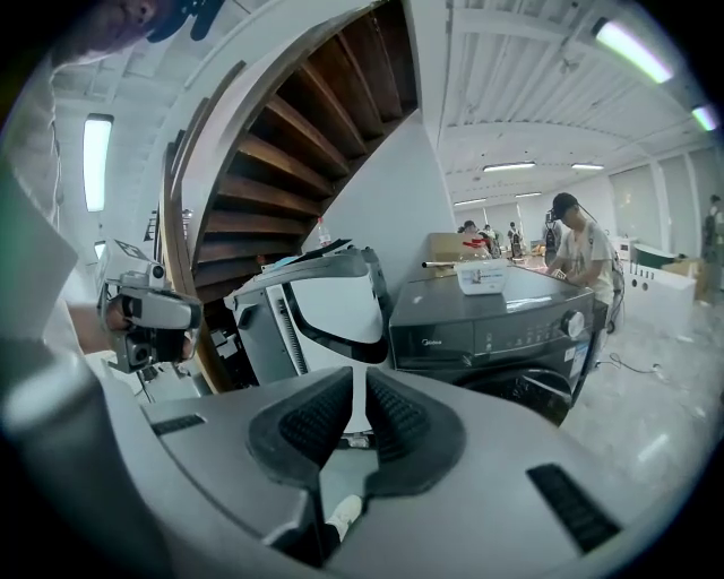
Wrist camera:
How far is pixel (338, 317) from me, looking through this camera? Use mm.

About 634 mm

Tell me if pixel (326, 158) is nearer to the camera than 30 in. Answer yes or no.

No

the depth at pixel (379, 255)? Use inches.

About 72.5 in

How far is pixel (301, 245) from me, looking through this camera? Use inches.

About 80.5 in

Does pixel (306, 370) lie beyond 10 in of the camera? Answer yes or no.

Yes

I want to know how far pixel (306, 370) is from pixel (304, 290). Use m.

About 0.339 m

